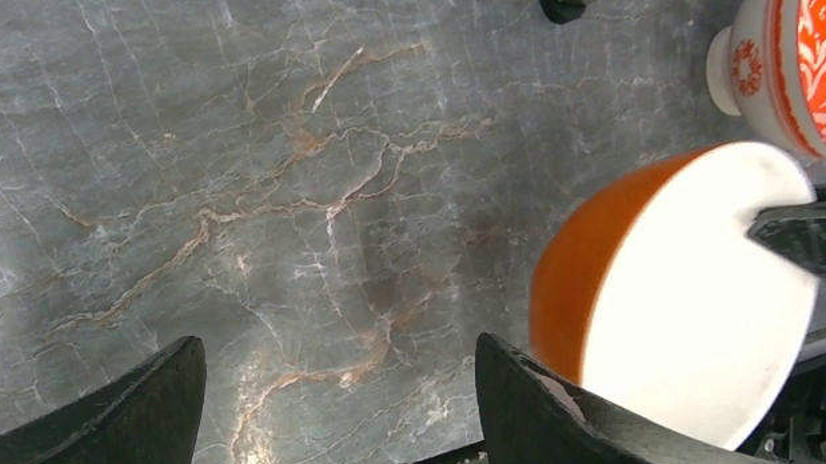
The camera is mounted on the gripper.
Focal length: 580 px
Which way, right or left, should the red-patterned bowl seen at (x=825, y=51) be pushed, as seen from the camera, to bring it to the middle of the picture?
left
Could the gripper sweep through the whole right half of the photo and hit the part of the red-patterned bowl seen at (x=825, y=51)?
yes
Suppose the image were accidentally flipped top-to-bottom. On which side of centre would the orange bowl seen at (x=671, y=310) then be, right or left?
right
